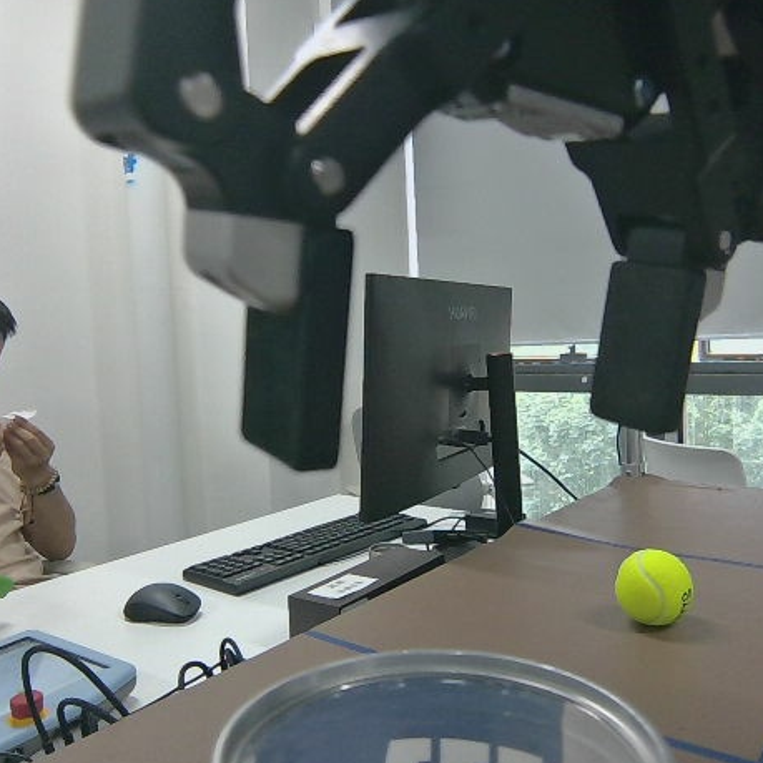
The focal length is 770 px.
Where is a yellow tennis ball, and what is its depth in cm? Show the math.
Location: (654, 582)
Edges: (615, 586), (692, 586)
Size in pixels = 692 - 615 = 77 px
Real size ~ 6.6 cm
Depth = focal length * real size / size in pixels = 770 * 6.6 / 77 = 66.0 cm
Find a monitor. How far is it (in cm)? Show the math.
Location: (439, 393)
Edges: (440, 493), (444, 282)
Size in pixels = sqrt((444 - 440)**2 + (493 - 282)**2) = 211 px
Real size ~ 31.2 cm
Depth = focal length * real size / size in pixels = 770 * 31.2 / 211 = 113.9 cm
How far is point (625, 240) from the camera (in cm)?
18.4
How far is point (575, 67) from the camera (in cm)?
13.5
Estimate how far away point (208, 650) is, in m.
0.927
